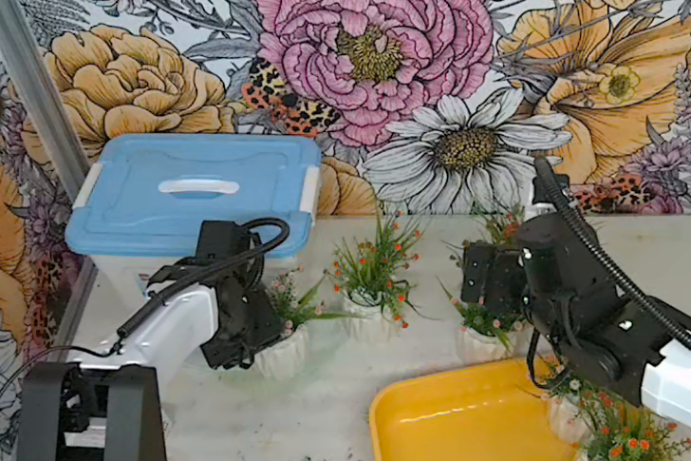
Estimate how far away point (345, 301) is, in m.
1.040
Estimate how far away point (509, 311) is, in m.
0.746
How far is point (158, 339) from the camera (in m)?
0.606
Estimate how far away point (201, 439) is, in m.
0.982
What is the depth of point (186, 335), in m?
0.650
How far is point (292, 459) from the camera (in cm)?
95.9
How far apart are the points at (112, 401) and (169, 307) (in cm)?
14.8
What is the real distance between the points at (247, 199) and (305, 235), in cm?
10.9
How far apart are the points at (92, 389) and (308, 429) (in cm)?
47.9
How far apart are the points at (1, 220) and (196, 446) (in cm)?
40.9
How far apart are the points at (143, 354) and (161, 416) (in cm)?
5.4
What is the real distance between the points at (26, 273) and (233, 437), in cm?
39.5
